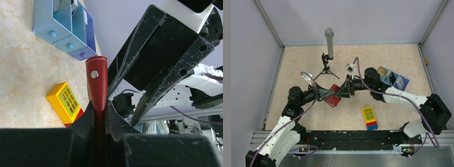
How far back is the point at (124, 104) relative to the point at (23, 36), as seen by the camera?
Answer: Around 20.6 cm.
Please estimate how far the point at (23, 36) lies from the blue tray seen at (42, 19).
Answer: Around 6.4 cm.
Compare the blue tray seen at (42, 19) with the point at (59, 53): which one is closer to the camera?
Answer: The blue tray seen at (42, 19).
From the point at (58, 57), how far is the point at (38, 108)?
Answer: Around 17.5 cm.
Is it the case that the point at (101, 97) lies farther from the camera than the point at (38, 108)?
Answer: No.
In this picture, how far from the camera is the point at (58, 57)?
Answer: Around 45.1 cm.
